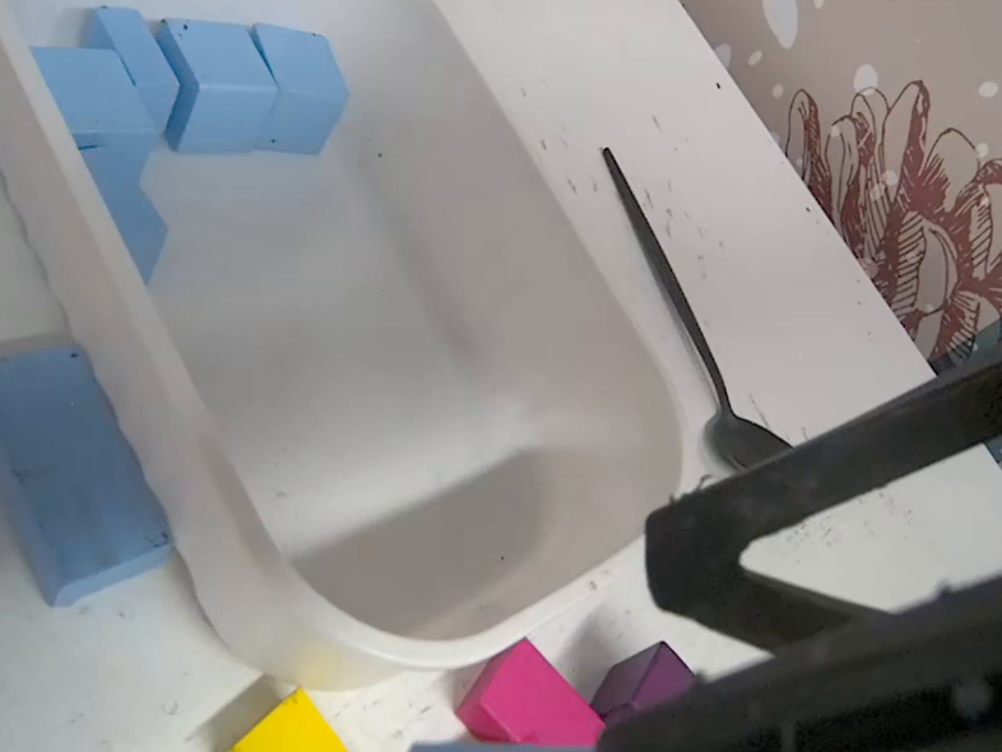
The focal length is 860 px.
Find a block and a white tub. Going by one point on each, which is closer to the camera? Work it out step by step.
Block: pixel (65, 473), depth ≈ 22.0 cm
White tub: pixel (388, 393), depth ≈ 30.7 cm
Comparison: 22.0 < 30.7
Closer: block
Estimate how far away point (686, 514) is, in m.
0.133
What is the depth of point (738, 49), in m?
0.685
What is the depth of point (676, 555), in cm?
13.5
